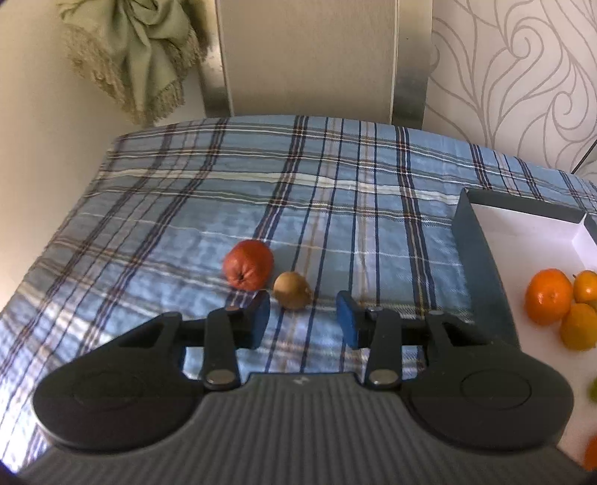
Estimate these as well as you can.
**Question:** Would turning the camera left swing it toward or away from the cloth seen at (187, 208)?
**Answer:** Toward

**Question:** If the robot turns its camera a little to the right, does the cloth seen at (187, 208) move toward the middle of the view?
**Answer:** No

